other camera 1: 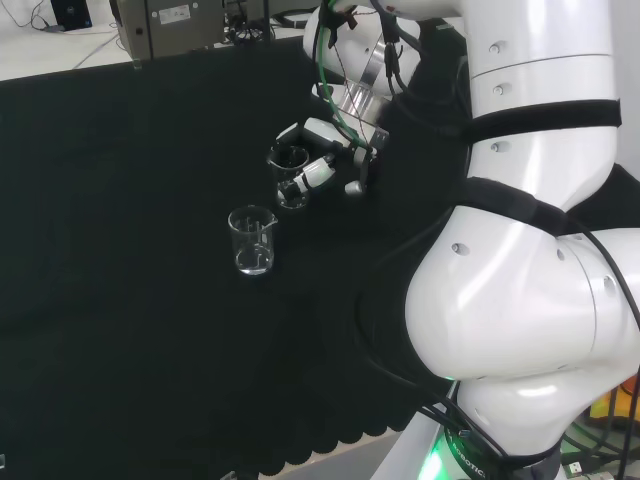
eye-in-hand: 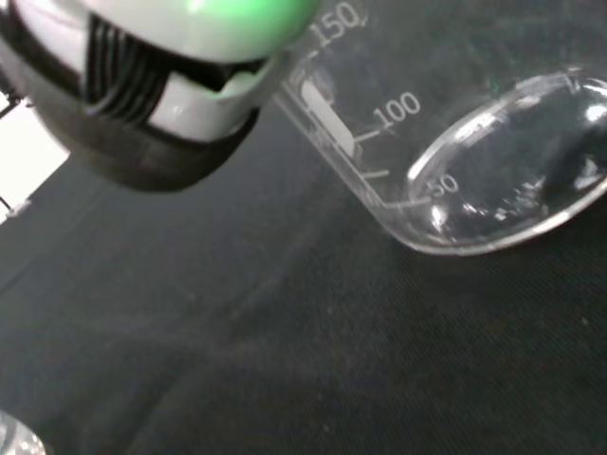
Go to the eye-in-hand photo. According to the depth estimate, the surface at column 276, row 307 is 16 cm from the camera.
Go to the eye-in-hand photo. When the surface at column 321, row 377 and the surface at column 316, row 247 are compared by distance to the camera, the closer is the surface at column 321, row 377.
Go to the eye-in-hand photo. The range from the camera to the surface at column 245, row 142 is 29 cm.
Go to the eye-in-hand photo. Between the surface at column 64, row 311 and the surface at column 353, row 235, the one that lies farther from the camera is the surface at column 64, row 311.
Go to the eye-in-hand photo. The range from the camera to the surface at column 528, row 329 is 10 cm.
